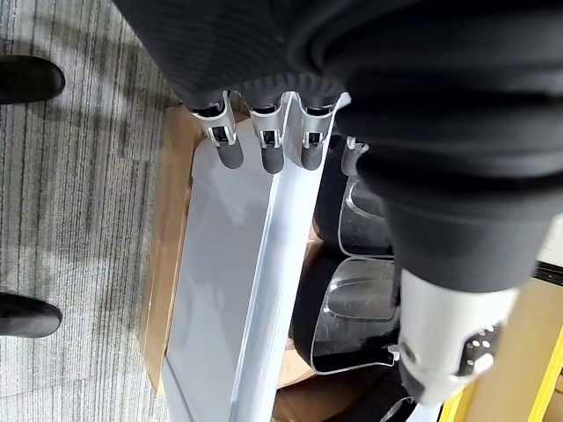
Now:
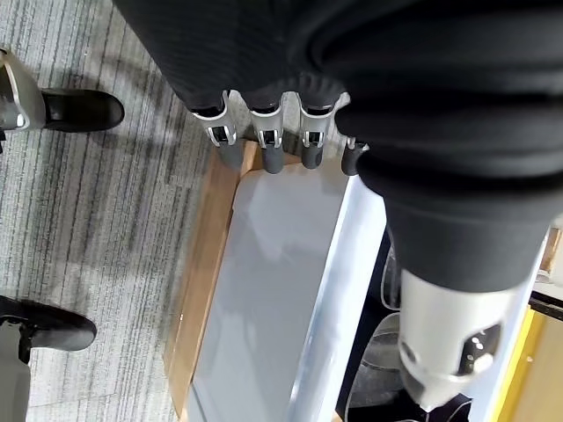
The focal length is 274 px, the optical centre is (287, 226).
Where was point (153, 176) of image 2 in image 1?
[105, 149]
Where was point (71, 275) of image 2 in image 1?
[26, 260]
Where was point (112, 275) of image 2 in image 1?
[71, 257]
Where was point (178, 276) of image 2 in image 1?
[145, 255]
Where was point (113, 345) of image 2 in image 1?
[81, 330]
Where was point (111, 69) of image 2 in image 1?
[45, 31]
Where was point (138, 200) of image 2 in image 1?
[91, 176]
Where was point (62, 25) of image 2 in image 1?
out of view
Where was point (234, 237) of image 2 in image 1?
[196, 206]
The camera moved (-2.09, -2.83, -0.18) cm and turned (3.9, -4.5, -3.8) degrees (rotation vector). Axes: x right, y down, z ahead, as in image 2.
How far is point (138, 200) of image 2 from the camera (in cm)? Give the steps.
In image 1: (91, 176)
Lens distortion: small
With the camera's turn undone = (91, 176) rotated by (-3.9, 4.5, 3.8) degrees = (127, 186)
Shift in y = 186 - 200 = -14 px
Pixels from centre = 186 - 226 = -40 px
Depth = (focal length × move down - pixels from centre × move ahead) / shift = (274 × (-2.83) - (-40) × (-0.18)) / (-14) = (-775.42 - 7.2) / (-14) = -782.62 / (-14) = 55.9 cm
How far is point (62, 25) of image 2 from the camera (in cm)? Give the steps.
In image 1: out of view, so can't triangulate
Depth ≈ 46.0 cm
